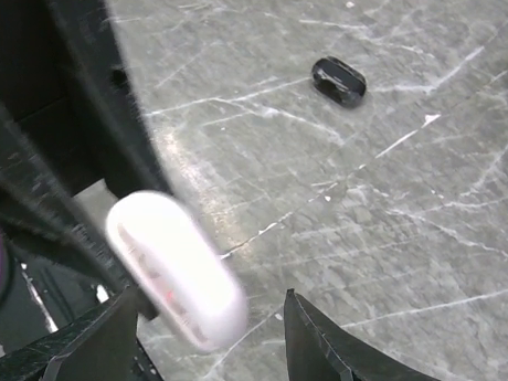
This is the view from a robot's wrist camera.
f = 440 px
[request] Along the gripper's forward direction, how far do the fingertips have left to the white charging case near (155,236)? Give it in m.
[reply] 0.020 metres.
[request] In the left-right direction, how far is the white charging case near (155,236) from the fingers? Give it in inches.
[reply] Left 0.7 inches.
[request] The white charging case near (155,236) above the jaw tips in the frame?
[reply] Yes.
